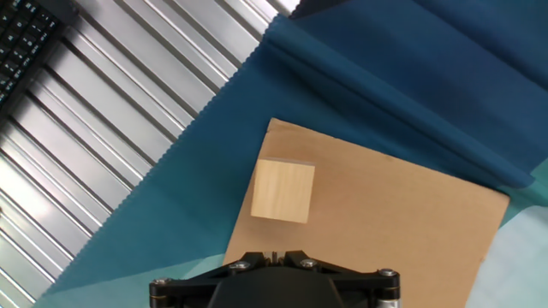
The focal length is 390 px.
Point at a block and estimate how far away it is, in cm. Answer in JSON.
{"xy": [284, 178], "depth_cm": 39.7}
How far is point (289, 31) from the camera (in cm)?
39.9
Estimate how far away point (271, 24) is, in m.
0.399
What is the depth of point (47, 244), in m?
0.488
